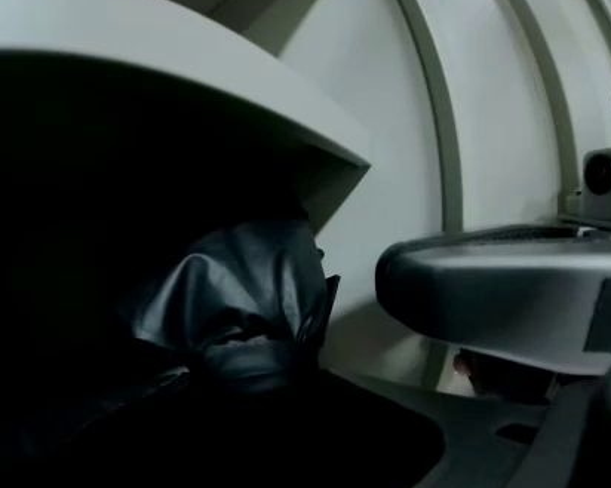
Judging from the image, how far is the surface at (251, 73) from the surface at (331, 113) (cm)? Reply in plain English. The estimated distance from the surface at (331, 113) to the surface at (251, 73) is 5.0 centimeters.
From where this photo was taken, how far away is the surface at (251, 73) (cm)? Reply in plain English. From the lens, the surface at (251, 73) is about 5.0 centimeters away.
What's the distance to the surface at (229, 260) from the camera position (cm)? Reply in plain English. The distance from the camera to the surface at (229, 260) is 8.7 centimeters.
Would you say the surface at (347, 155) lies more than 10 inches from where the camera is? no
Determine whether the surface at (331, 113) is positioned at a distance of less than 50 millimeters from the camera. no
